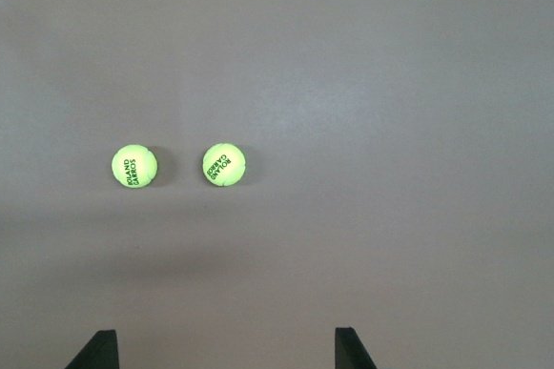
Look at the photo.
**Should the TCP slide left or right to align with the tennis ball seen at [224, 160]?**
left

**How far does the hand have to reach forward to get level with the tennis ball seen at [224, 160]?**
approximately 0.411 m

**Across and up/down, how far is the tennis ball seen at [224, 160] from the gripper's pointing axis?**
0.026 m to the left, then 0.074 m up

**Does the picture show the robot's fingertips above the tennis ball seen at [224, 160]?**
no

